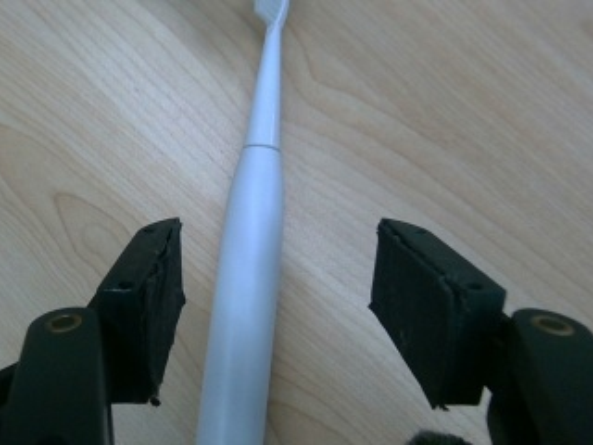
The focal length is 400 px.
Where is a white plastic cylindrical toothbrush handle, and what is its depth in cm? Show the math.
Pixel: (232, 421)
Endpoints: (215, 293), (276, 299)
Apparent span = sqrt((276 - 215)^2 + (299 - 293)^2) = 61 px
Physical span ≈ 2.3 cm
Depth = focal length * physical span / apparent span = 400 * 2.3 / 61 = 15.1 cm
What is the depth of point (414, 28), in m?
0.18
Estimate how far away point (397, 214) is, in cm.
17.3
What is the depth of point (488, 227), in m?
0.17
